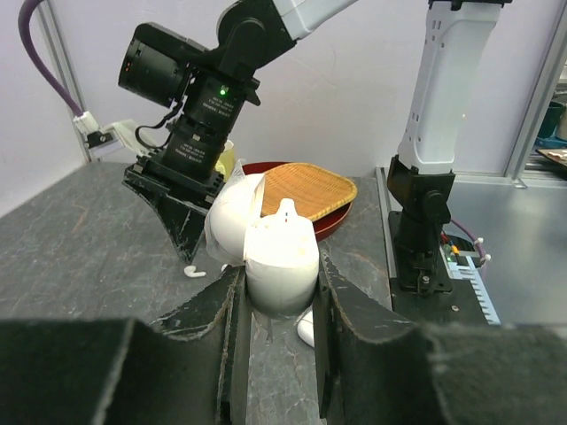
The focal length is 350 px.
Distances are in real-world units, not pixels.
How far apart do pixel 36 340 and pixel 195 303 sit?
5.8 cm

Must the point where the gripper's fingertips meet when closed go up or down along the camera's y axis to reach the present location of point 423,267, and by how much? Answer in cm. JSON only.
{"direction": "down", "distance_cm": 5.9}

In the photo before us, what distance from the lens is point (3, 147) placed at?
67.4 centimetres

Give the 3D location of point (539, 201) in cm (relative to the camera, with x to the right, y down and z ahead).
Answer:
(49.6, -2.4, 68.0)

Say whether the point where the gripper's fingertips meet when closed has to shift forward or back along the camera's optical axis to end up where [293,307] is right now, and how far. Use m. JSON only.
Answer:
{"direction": "back", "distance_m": 0.041}

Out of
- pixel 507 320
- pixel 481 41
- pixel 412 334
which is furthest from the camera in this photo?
pixel 507 320

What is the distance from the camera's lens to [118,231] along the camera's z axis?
1.981 feet

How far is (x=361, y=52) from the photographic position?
69.8cm

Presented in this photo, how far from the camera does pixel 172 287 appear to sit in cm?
48.6

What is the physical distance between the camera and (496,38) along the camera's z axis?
2.143 ft

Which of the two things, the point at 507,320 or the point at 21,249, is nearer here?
the point at 507,320

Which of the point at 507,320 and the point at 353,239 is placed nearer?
the point at 507,320

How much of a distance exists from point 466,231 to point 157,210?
0.48 meters

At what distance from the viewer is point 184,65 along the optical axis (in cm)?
31.6

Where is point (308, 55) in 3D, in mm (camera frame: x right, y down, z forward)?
(41, -327, 713)

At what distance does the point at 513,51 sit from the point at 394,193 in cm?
42.9

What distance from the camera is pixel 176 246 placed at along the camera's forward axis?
0.40 metres

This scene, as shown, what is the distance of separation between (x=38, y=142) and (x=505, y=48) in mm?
982

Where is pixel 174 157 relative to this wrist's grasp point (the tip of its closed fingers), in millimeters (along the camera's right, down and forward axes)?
(-110, -74, 191)

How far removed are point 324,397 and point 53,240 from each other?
636 mm

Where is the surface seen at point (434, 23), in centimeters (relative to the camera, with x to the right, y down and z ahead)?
(16.1, -21.0, 37.9)

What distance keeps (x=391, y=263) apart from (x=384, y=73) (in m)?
0.41

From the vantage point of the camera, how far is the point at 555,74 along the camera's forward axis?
0.66 meters

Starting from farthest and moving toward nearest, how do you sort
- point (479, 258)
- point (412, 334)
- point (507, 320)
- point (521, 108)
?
point (521, 108), point (479, 258), point (507, 320), point (412, 334)

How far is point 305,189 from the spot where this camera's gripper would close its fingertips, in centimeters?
54.9

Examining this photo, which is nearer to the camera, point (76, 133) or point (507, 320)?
point (507, 320)

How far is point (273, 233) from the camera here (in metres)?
0.12
